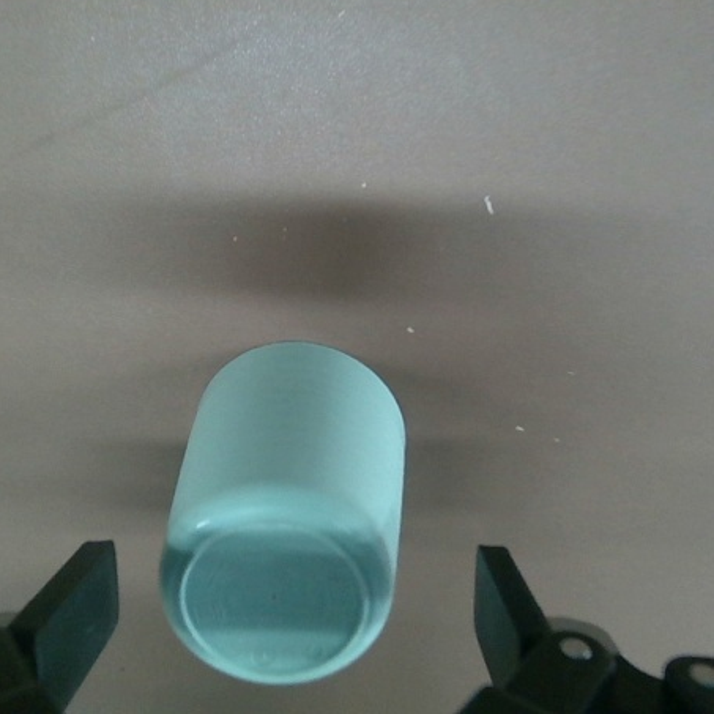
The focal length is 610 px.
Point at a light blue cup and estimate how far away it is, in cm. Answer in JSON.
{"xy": [281, 552], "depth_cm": 13.4}
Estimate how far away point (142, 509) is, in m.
0.227
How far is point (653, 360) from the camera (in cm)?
20.9
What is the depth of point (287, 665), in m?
0.144
